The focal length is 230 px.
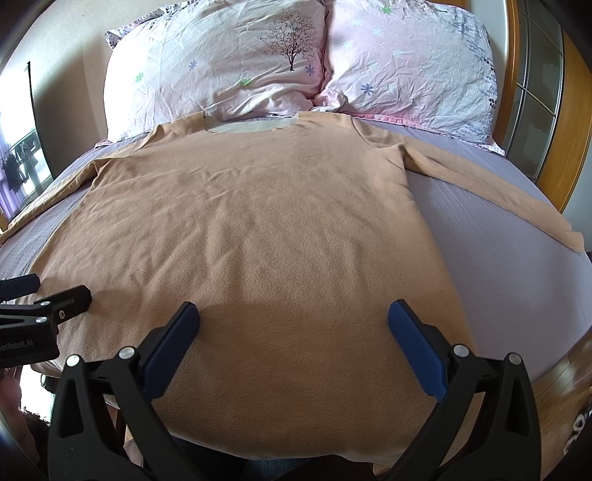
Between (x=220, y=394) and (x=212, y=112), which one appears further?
(x=212, y=112)

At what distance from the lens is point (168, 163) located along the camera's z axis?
0.831ft

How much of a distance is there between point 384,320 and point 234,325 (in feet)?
0.27

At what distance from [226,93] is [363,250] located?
39.2 centimetres

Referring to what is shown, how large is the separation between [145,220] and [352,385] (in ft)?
0.66

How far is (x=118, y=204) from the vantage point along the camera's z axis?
0.637 ft

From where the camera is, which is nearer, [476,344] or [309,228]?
[476,344]

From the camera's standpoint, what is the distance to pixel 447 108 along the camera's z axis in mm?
341

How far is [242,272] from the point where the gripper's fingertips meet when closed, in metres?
0.04

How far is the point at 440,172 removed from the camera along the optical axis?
22.7 centimetres

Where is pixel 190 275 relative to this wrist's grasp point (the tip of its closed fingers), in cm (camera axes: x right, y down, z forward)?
(-6.7, -1.6, 0.4)

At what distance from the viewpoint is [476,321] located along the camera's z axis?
0.11 metres

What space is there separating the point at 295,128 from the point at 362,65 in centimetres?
20.2

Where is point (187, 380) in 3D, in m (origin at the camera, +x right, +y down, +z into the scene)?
(-0.052, 0.068, 0.088)

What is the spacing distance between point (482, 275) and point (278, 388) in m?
0.17

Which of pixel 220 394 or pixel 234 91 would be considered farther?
pixel 234 91

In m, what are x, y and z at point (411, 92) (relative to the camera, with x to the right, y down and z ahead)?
(0.235, -0.299, 0.338)

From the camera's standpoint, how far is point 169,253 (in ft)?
0.48

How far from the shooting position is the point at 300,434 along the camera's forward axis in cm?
7.2

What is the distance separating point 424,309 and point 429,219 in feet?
0.32

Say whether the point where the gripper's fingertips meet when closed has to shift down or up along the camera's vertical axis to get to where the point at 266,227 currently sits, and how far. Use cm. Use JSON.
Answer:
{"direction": "up", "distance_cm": 4.7}

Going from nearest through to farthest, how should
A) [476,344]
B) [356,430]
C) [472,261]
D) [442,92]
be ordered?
[356,430] < [476,344] < [472,261] < [442,92]

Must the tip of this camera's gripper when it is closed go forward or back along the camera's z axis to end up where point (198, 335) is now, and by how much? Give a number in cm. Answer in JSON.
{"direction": "back", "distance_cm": 2.3}

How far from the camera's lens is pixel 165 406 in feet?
0.25

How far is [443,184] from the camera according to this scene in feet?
0.75

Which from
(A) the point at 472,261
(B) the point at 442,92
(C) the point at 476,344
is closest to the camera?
(C) the point at 476,344

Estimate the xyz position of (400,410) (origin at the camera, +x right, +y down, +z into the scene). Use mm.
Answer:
(50, 79, 76)
